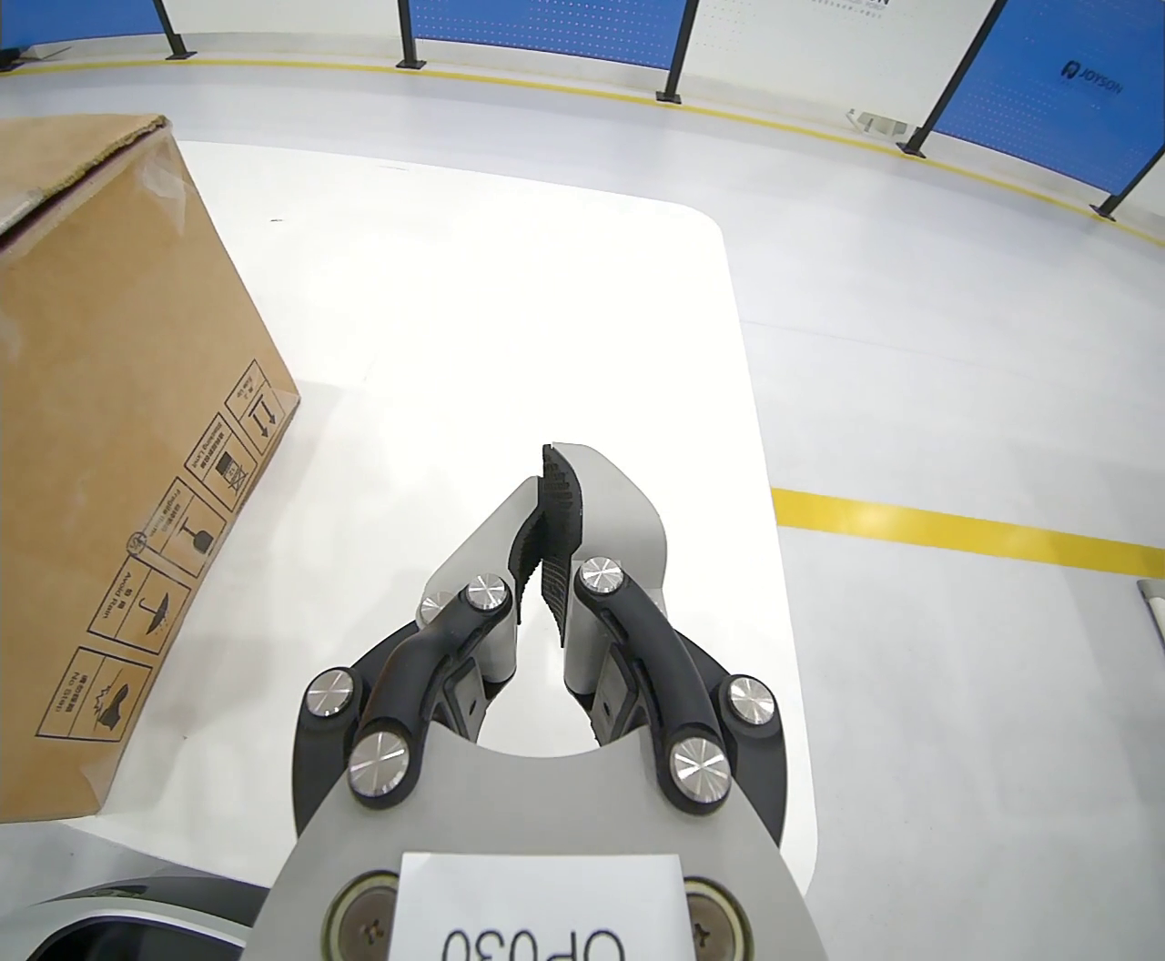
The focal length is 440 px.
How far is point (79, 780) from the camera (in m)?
0.160
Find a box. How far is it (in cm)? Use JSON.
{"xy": [110, 365], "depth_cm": 16.0}
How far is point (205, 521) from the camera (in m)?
0.224
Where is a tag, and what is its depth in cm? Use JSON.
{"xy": [541, 911], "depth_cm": 4.7}
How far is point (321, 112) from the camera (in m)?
1.891
